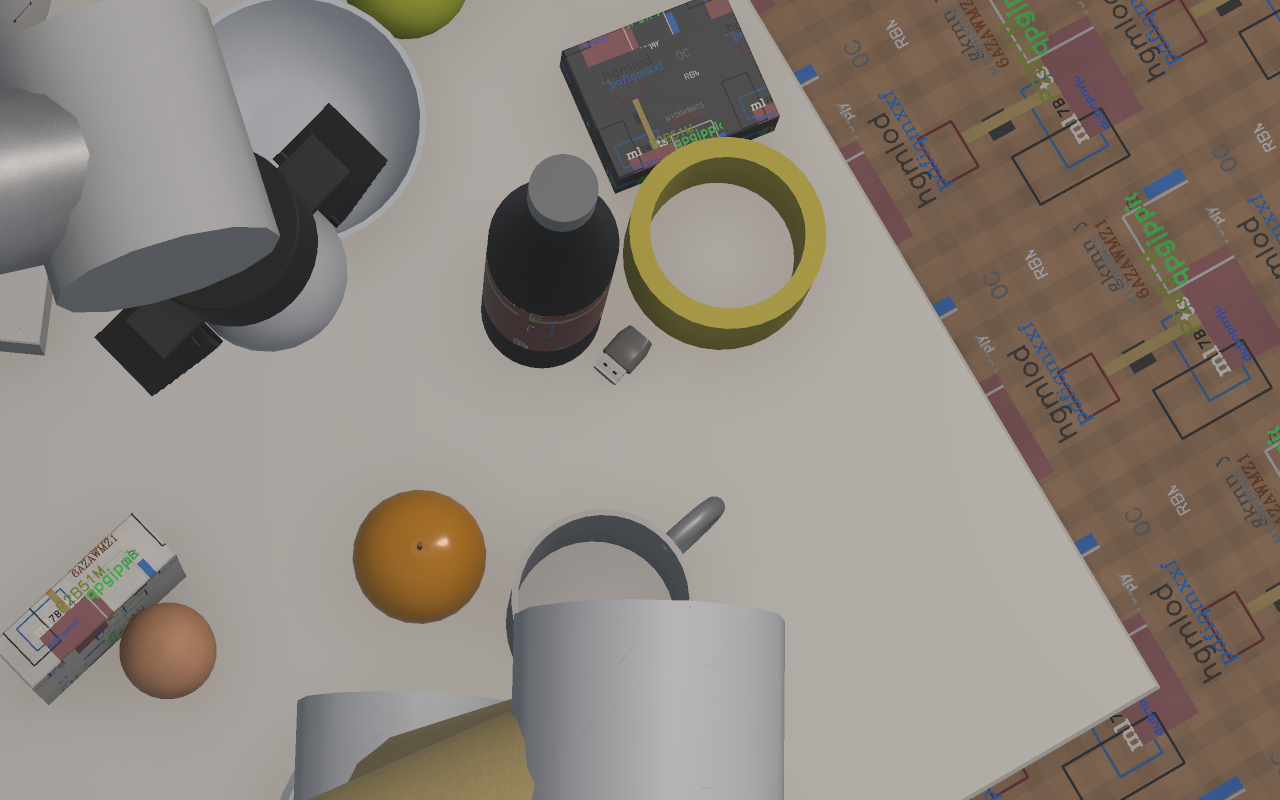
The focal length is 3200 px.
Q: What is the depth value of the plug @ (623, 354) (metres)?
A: 1.58 m
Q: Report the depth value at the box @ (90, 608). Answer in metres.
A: 1.47 m
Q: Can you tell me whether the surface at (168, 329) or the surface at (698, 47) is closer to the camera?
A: the surface at (168, 329)
